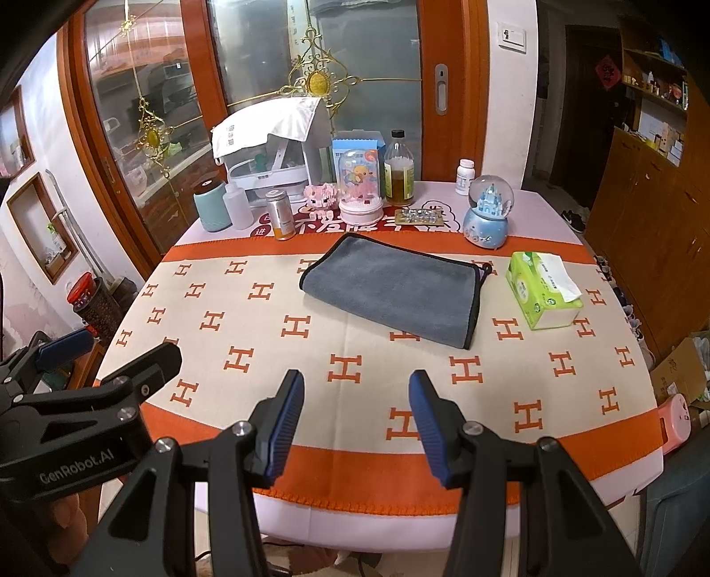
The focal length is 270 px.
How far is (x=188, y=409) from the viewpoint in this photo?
0.347 meters

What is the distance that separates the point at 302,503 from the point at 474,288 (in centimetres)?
41.8

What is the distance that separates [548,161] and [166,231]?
390.0 cm

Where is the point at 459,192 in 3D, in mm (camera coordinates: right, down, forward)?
(302, -329, 708)

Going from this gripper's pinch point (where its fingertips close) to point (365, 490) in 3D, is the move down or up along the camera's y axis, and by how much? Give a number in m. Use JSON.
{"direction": "down", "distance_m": 0.184}

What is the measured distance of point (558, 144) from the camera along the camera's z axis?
2141 millimetres

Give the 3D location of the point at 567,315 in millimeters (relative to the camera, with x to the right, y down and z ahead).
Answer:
(357, 17, 356)

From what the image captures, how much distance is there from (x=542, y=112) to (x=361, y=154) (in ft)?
10.604

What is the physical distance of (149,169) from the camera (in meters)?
0.835

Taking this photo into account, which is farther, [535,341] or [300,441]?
[535,341]

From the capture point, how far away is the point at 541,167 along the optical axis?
2.516m

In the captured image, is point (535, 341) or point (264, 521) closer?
point (264, 521)

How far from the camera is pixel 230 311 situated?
475 millimetres

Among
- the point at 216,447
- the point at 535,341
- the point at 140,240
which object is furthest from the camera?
the point at 140,240

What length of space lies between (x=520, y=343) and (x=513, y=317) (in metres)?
0.055

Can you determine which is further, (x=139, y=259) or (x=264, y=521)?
(x=139, y=259)

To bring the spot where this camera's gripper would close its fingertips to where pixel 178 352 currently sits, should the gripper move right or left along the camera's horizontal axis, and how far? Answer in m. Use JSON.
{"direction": "left", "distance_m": 0.097}

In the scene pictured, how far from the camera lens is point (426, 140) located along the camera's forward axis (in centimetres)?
69.7

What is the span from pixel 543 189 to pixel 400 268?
305.4 cm

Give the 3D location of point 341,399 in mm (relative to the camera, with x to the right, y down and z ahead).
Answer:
(-20, 128, 352)

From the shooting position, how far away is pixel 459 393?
0.339m

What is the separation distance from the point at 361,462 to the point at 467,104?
2.892 ft

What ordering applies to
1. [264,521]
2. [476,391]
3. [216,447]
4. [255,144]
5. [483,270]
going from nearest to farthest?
1. [216,447]
2. [264,521]
3. [476,391]
4. [483,270]
5. [255,144]

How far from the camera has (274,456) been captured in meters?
0.075

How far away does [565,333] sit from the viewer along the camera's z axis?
37.4 centimetres

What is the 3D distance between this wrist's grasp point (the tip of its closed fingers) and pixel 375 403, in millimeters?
236

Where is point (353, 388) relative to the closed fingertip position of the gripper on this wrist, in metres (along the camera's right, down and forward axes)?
(-0.005, 0.078, 0.232)
